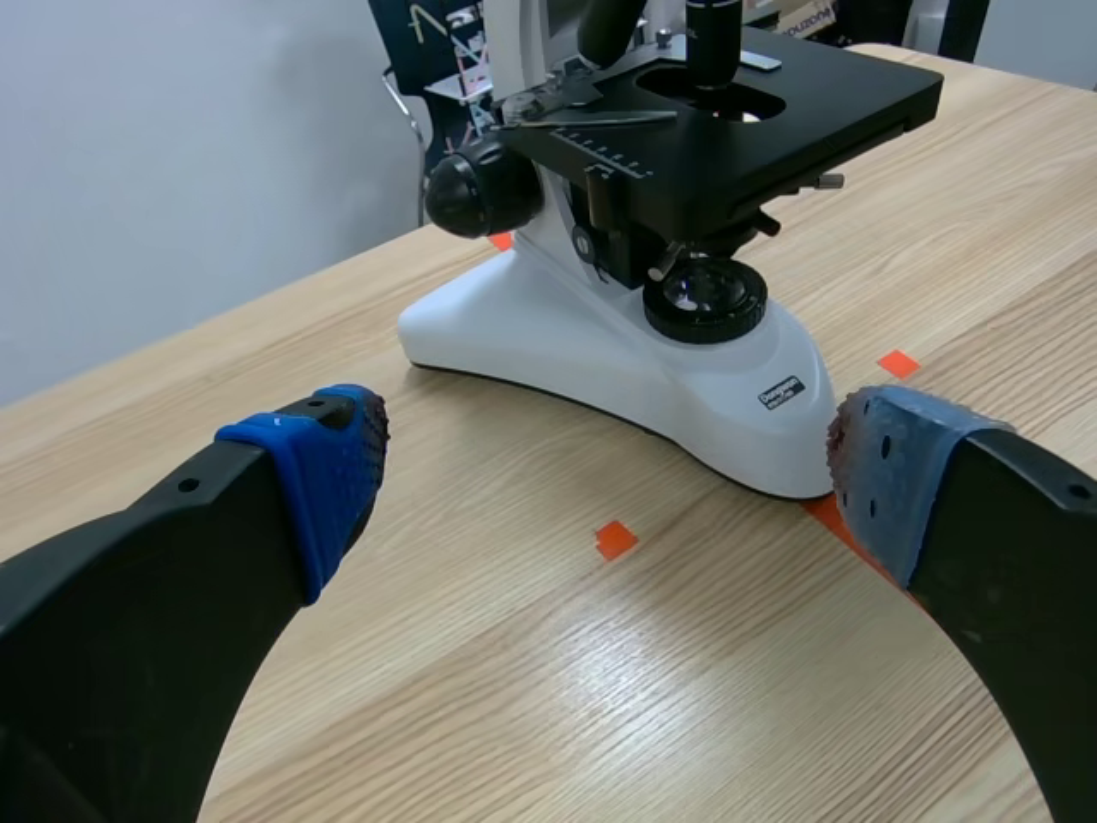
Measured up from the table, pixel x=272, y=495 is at 9.1 inches.
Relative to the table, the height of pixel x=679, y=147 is 7.3 inches.
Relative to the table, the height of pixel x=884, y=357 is 0.0 inches.
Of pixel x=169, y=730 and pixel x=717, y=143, pixel x=717, y=143 is lower.
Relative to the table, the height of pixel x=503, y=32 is 8.0 inches.
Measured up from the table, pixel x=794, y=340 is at 2.4 inches.
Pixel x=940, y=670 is 0.0 inches above the table.
